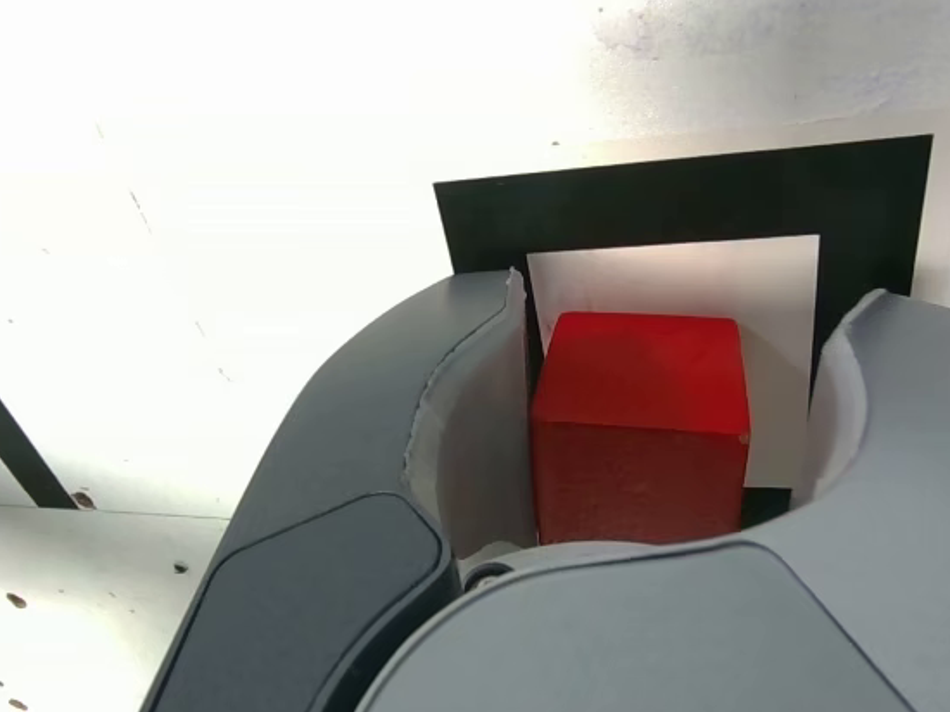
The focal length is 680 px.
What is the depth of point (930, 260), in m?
0.133
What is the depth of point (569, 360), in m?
0.141
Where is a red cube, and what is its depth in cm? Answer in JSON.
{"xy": [641, 415], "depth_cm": 12.7}
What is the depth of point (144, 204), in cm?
16.7
